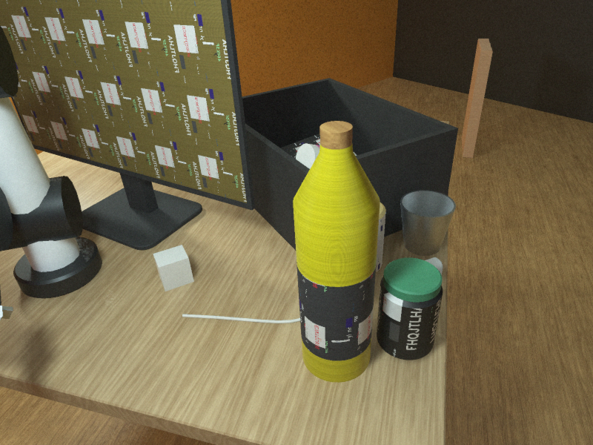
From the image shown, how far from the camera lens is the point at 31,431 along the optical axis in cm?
130.1

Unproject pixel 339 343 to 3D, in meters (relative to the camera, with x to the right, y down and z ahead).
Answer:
(0.048, 0.137, 0.500)

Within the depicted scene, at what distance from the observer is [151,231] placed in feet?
2.701

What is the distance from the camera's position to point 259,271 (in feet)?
2.380

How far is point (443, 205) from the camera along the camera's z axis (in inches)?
29.13

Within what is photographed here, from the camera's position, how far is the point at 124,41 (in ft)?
2.164

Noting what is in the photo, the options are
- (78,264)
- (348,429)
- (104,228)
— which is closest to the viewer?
(348,429)

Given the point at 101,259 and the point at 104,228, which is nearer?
the point at 101,259

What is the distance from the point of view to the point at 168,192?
0.967 metres

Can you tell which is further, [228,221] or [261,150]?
[228,221]

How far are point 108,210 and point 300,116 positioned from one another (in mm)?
476

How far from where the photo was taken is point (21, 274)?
692 millimetres

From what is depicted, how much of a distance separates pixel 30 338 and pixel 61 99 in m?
0.440

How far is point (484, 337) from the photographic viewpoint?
1513 mm

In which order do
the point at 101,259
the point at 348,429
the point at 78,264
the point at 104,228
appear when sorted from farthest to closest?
the point at 104,228 > the point at 101,259 > the point at 78,264 > the point at 348,429

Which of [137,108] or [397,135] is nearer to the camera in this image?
[137,108]

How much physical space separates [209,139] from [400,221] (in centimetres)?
36.4

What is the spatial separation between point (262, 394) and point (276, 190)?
13.66 inches

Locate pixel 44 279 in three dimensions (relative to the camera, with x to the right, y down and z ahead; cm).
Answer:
(-38.9, 8.7, 67.9)

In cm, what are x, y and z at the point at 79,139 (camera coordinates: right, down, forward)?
(-42.0, -16.0, 85.2)

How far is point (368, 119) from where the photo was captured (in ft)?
3.100

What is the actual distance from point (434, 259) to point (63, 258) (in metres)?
0.578

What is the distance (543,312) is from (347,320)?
141.1cm
